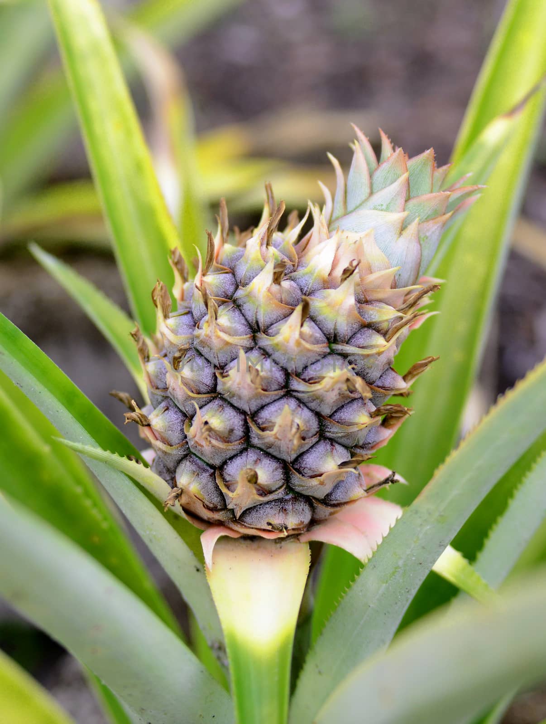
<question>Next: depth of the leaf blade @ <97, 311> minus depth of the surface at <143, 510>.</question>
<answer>around 61 mm</answer>
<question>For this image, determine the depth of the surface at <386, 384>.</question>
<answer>around 279 mm</answer>
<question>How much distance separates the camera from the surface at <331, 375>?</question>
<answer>around 263 mm</answer>
